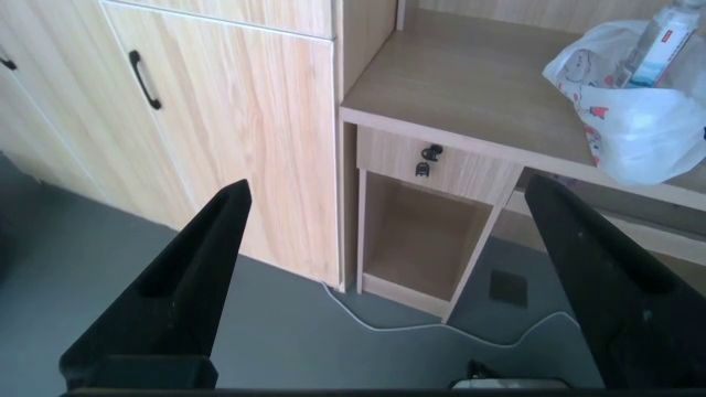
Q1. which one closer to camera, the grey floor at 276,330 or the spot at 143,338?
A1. The spot at 143,338.

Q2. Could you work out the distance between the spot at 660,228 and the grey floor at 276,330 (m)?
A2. ~0.836 m.

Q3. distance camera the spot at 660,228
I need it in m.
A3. ~0.539 m.

